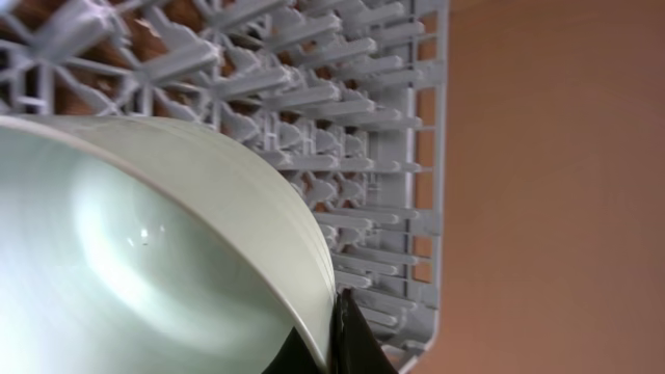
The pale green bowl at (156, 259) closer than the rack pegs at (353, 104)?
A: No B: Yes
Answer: B
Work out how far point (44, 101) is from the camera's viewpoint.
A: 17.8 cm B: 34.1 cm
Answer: A
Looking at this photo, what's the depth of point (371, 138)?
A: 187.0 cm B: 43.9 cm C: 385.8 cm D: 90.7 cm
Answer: B
